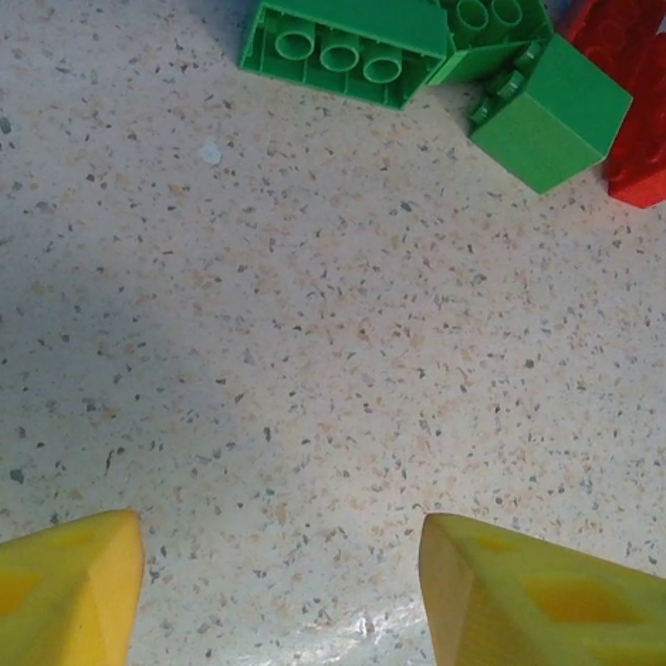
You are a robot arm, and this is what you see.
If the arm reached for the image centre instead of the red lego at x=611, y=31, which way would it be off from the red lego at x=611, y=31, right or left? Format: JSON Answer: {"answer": "left"}
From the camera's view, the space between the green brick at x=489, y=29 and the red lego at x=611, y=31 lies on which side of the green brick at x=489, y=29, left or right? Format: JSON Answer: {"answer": "right"}
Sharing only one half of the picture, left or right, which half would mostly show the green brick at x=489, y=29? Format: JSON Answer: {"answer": "right"}
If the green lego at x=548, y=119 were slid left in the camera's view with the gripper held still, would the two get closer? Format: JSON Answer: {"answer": "yes"}
